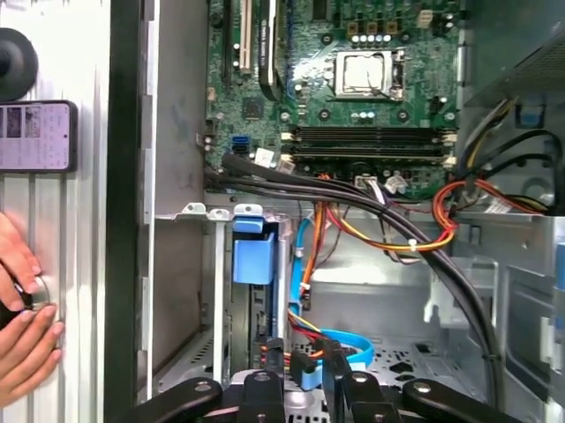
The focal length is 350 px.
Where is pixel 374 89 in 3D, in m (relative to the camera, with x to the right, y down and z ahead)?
(0.089, -0.122, 0.335)

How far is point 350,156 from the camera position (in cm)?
31.5

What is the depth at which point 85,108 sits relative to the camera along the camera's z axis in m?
0.393

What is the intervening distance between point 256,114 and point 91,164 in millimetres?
200

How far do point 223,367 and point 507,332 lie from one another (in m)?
0.192

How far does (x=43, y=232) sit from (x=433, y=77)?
45.9cm

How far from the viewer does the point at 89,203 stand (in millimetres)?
396

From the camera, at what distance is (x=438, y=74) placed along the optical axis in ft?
1.101

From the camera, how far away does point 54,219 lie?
0.402 metres

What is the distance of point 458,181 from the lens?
303mm

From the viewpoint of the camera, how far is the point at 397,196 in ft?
1.101

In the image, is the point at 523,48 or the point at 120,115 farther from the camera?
the point at 523,48

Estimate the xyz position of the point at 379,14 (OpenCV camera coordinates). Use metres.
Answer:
(0.094, -0.196, 0.337)

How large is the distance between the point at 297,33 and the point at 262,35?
0.274 ft

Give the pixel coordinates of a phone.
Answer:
(35, 136)

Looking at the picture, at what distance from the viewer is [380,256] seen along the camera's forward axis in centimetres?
36.2

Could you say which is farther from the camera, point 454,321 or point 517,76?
point 454,321

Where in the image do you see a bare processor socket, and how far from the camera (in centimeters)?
(366, 72), 33.7 centimeters

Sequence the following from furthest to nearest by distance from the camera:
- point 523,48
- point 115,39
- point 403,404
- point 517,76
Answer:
point 517,76
point 523,48
point 115,39
point 403,404
